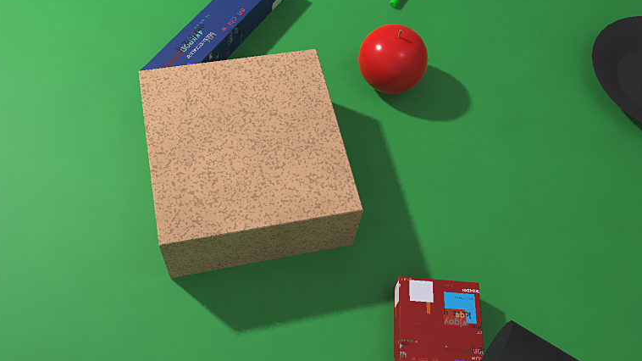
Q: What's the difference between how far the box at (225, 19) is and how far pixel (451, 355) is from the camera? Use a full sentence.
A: The camera's distance to the box at (225, 19) is greater than its distance to pixel (451, 355) by 6.0 inches.
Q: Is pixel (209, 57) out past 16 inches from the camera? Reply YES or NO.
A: YES
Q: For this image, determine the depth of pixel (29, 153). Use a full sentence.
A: Pixel (29, 153) sits 24.9 inches from the camera.
